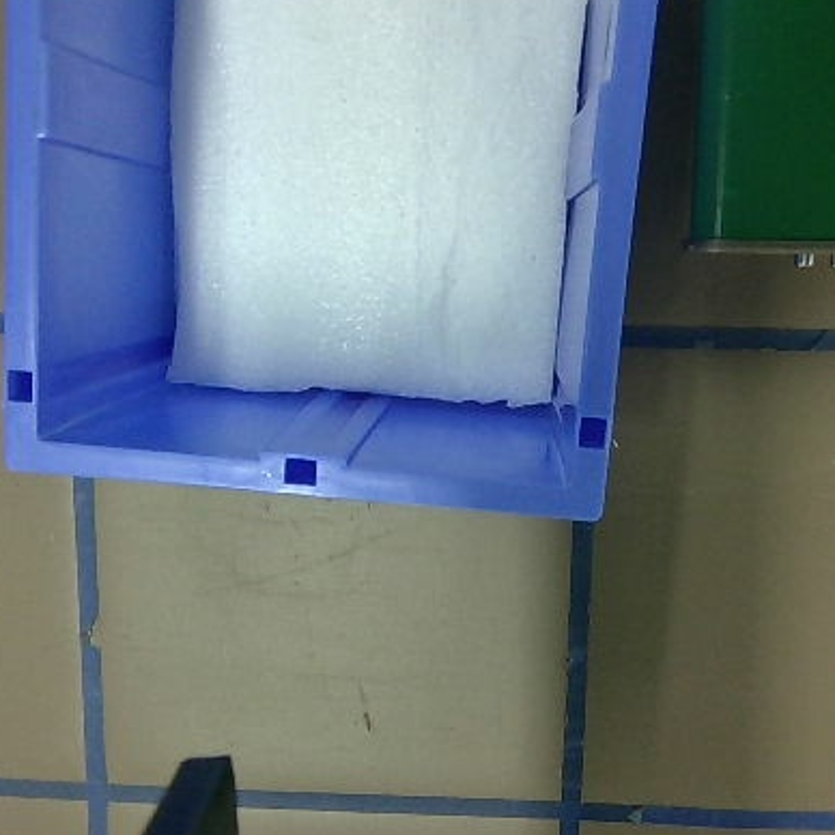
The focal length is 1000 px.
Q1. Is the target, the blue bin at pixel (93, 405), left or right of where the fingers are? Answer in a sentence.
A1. Horizontally, the blue bin at pixel (93, 405) is offset from the gripper to the left.

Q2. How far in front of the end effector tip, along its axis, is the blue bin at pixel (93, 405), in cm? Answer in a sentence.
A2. Counting only the direction the gripper points, the blue bin at pixel (93, 405) is ahead of the jaw tips by 21.1 centimeters.

